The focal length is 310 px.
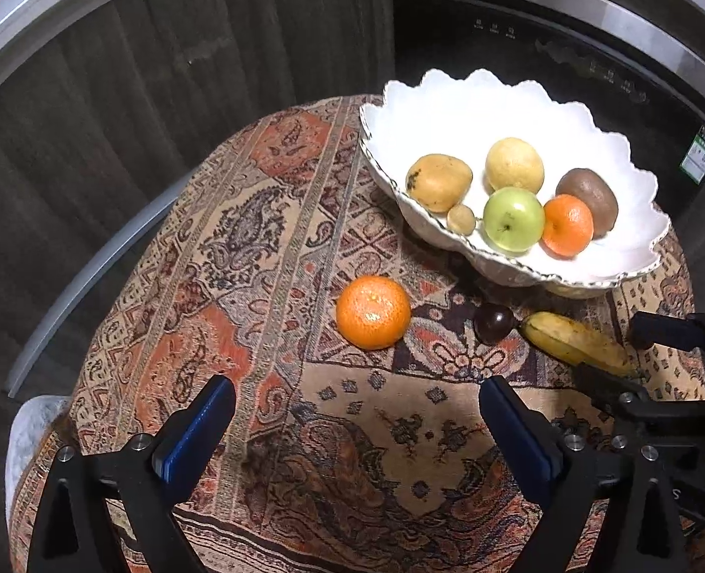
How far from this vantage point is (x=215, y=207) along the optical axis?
0.916 ft

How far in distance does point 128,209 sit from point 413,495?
48.3 centimetres

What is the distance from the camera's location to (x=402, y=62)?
18.98 inches

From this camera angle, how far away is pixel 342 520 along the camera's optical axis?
0.456 ft

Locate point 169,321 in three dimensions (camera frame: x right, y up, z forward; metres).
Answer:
(-0.149, -0.028, 0.218)

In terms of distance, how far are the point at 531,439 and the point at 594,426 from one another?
14.7cm

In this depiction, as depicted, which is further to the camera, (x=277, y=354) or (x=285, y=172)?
(x=285, y=172)

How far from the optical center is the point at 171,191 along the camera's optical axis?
0.400 m

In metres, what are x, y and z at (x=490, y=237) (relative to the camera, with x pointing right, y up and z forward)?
(0.102, 0.036, 0.210)

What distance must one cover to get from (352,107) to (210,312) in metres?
0.313

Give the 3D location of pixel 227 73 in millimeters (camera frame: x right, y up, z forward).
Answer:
(-182, 310, 341)

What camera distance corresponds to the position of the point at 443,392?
176mm

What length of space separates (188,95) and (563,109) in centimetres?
47.5

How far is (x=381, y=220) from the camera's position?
0.251 meters

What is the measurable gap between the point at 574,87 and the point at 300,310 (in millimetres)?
483

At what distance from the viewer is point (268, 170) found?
0.990ft

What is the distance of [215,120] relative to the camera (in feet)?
1.247

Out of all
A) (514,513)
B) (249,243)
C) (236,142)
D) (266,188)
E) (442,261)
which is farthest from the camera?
(236,142)

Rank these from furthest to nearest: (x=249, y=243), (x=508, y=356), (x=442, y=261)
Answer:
(x=249, y=243)
(x=442, y=261)
(x=508, y=356)

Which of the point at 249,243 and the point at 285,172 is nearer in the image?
the point at 249,243

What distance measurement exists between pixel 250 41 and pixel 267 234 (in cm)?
33.3

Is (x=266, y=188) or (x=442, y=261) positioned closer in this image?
(x=442, y=261)

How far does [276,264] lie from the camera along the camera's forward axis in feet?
0.775
